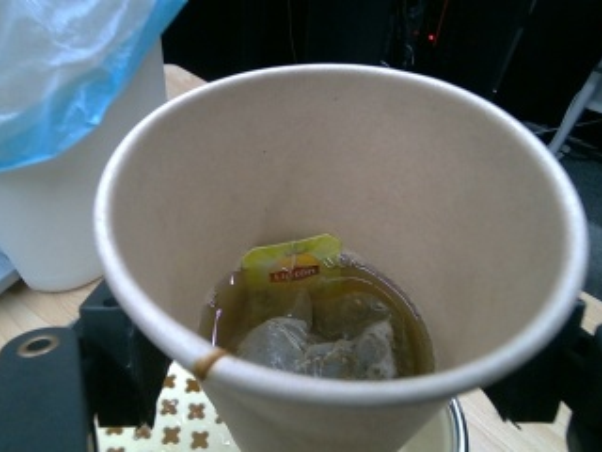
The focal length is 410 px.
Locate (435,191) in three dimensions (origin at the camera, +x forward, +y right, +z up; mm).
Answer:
(98, 31, 8)

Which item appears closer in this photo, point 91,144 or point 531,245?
point 531,245

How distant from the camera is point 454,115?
0.287ft

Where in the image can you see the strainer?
[185,430]

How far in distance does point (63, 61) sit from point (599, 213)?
5.999 ft

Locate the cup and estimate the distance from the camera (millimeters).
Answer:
(403, 189), 107 millimeters

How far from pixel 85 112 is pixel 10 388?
0.638ft

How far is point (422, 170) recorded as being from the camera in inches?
3.86

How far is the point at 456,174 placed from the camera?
92 mm

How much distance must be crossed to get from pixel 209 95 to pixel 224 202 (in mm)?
30

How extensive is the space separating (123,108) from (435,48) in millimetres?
1984

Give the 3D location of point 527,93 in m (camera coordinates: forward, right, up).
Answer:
(1.870, 0.998, 0.587)

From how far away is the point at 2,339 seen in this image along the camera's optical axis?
0.916ft

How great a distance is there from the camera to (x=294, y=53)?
5.544 feet

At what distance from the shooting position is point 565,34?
1661mm

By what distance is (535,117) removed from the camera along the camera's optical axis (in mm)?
1935

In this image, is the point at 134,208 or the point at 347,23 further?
the point at 347,23

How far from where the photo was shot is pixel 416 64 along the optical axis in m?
1.945

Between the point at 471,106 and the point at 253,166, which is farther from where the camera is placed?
the point at 253,166
